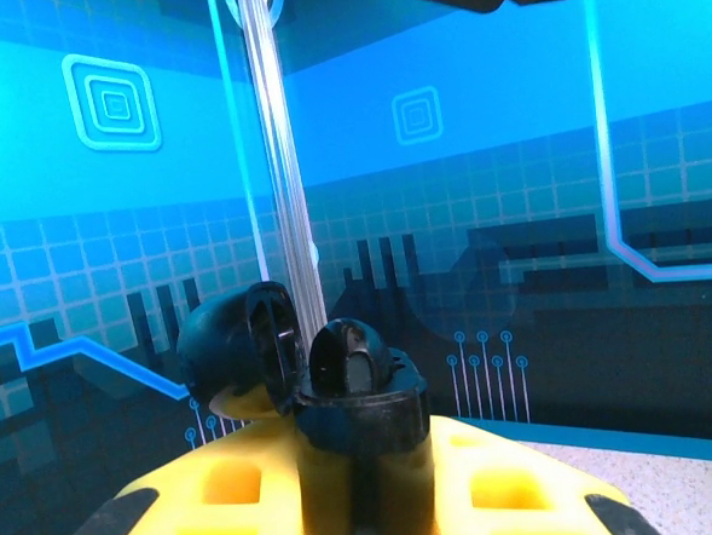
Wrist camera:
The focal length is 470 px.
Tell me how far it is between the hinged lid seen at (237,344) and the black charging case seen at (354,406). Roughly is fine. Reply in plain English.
The Euclidean distance from the hinged lid seen at (237,344) to the black charging case seen at (354,406) measures 2 cm.
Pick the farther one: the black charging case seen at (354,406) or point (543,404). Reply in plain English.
Between the black charging case seen at (354,406) and point (543,404), the greater distance from the camera belongs to point (543,404).
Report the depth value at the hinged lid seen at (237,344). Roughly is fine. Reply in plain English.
From where the picture was taken, the hinged lid seen at (237,344) is about 7 cm away.
